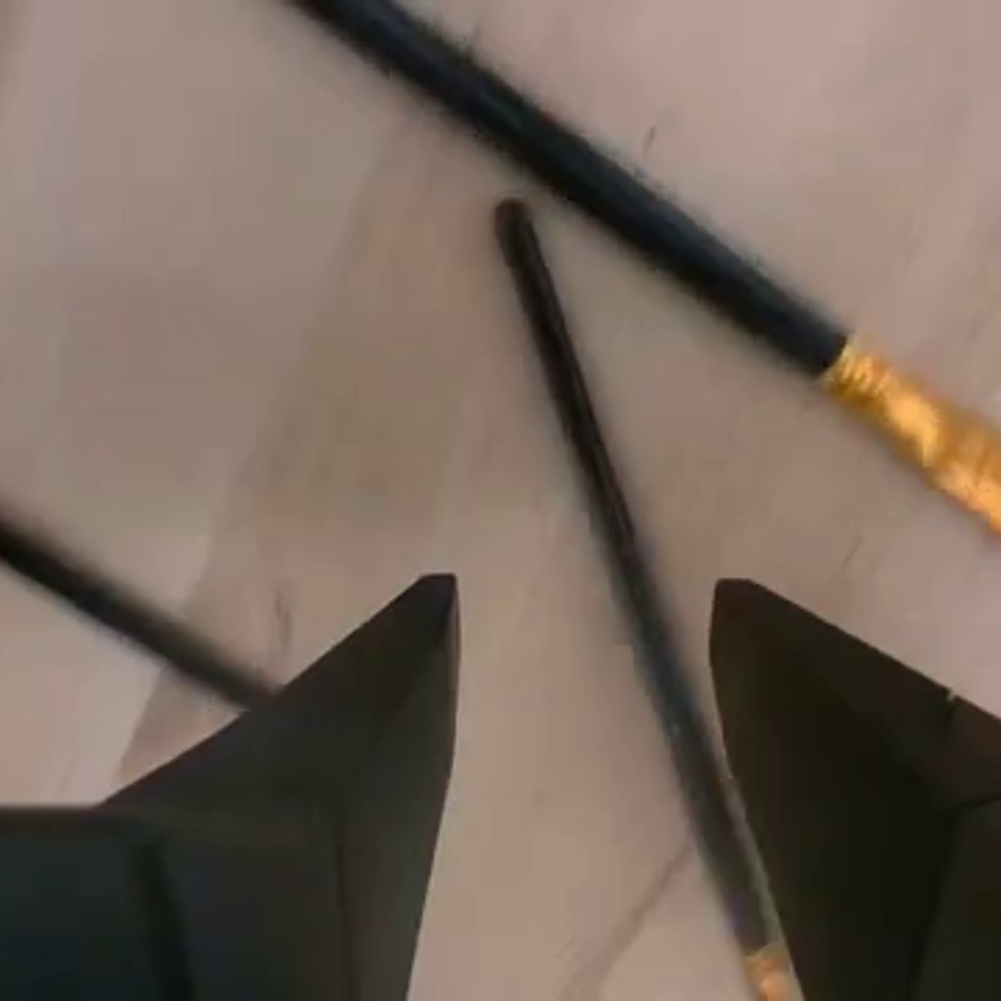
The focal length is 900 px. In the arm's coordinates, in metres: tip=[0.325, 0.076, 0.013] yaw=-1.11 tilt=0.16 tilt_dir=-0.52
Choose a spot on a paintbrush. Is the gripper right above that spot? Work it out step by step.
Paintbrush: at (613, 529)
Spot straight below the gripper: (565, 585)
Gap right in the image ≈ 0.006 m
Gap up in the image ≈ 0.009 m
Image right, in the arm's axes = (cos(yaw), sin(yaw)) = (cos(-1.11), sin(-1.11)) = (0.445, -0.896)
Image up, in the arm's axes = (-sin(yaw), cos(yaw)) = (0.896, 0.445)
Move = gap right · image right + gap up · image up = 0.006 · (0.445, -0.896) + 0.009 · (0.896, 0.445) = (0.011, -0.001) m
Goal = tip + move = (0.325, 0.076) + (0.011, -0.001) = (0.336, 0.075) m
Length of the move = √(0.011² + (-0.001)²) = 0.011 m
Lined up (within 0.02 m)? 0.011 < 0.02, so yes
